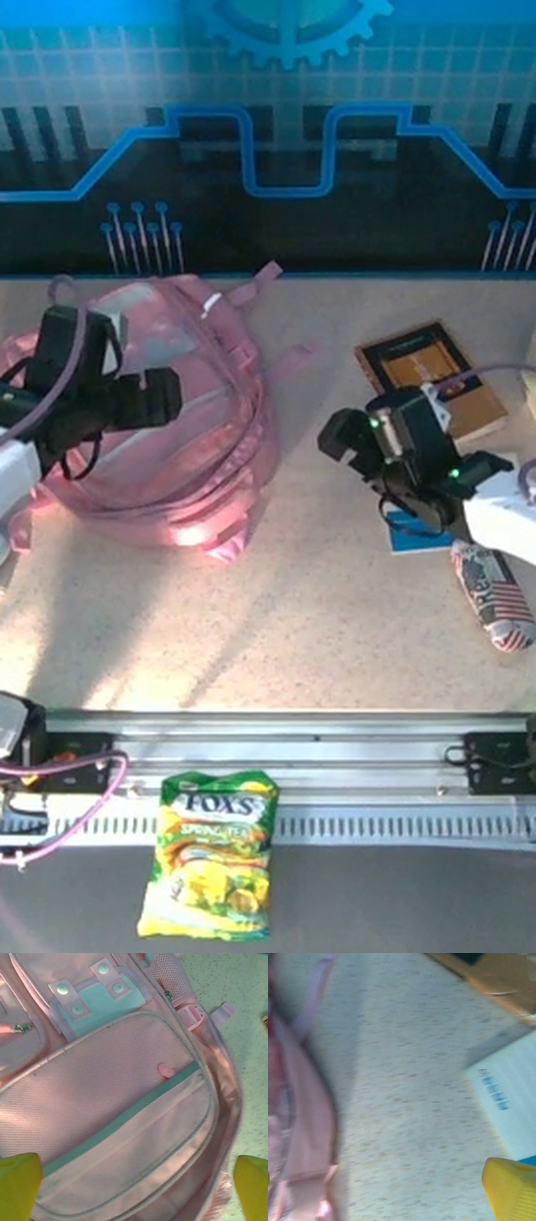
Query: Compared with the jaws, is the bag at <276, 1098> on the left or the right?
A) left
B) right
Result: A
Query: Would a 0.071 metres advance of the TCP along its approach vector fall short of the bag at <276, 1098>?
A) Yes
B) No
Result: A
